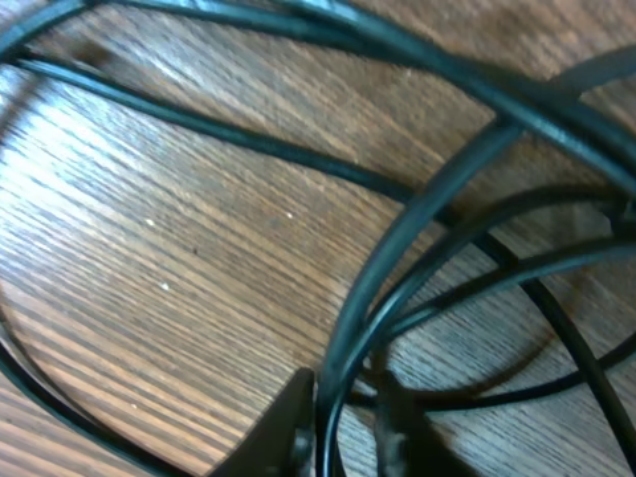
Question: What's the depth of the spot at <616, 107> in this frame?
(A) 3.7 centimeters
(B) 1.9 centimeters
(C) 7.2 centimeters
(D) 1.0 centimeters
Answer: (C)

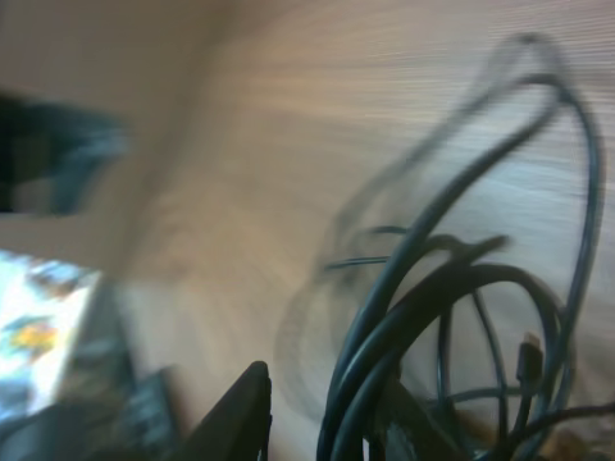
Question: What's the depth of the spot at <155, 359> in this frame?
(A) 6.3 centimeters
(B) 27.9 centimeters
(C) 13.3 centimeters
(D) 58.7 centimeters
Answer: (D)

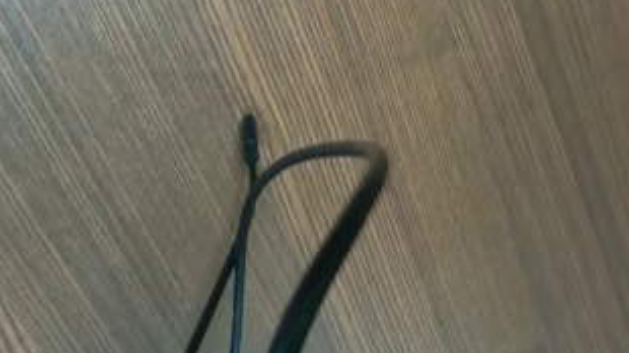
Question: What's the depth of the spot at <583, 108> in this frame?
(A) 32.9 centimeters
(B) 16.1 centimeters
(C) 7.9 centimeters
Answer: (A)

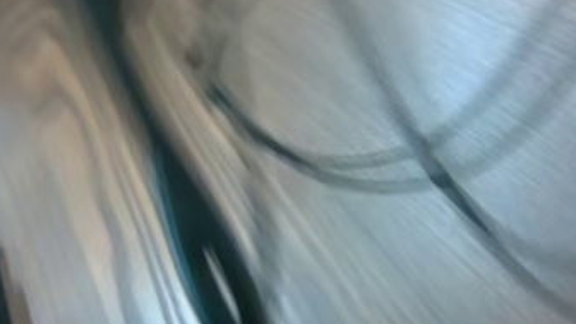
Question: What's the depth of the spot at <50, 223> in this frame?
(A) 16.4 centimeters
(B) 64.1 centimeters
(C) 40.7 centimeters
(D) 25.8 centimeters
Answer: (C)

